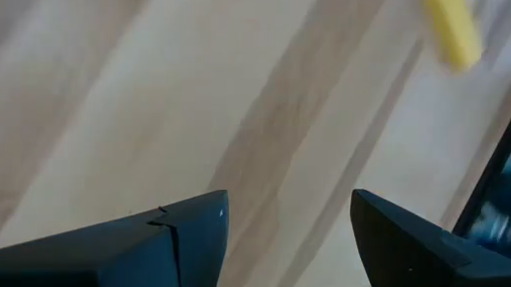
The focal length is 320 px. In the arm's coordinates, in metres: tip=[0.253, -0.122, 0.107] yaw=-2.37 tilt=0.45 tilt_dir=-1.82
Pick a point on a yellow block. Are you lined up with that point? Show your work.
Yellow block: at (447, 6)
Going straight down, the gripper lands at: (211, 159)
Error right in the image ~ 0.184 m
Error up in the image ~ 0.114 m
Image right, in the arm's axes = (cos(yaw), sin(yaw)) = (cos(-2.37), sin(-2.37)) = (-0.717, -0.697)
Image up, in the arm's axes = (-sin(yaw), cos(yaw)) = (0.697, -0.717)
Move = error right * image right + error up * image up = 0.184 * (-0.717, -0.697) + 0.114 * (0.697, -0.717) = (-0.052, -0.210) m
New position = tip + move = (0.253, -0.122) + (-0.052, -0.210) = (0.201, -0.332) m
Length of the move = sqrt((-0.052)**2 + (-0.210)**2) = 0.216 m
Lined up (within 0.02 m)? 0.216 >= 0.02, so no
